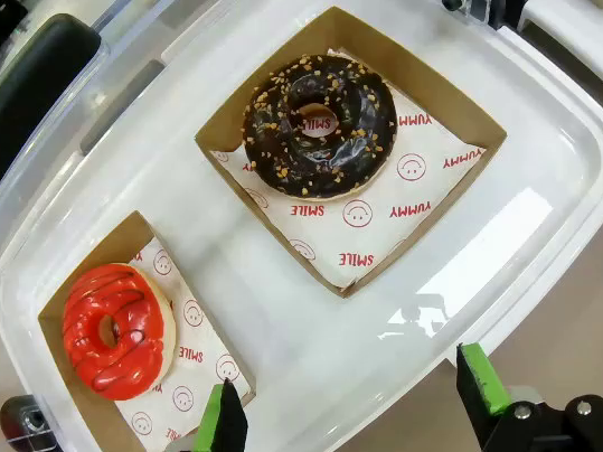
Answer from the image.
distance to the surface at column 35, row 231 minus distance to the surface at column 96, row 375: 6.8 centimetres
the surface at column 300, row 31 distance from viewpoint: 23.8 centimetres
the chocolate nut donut near column 319, row 128 distance to camera: 23.7 centimetres
estimated 3D distance, the red donut near column 116, row 329 to the chocolate nut donut near column 319, row 128: 18.4 centimetres
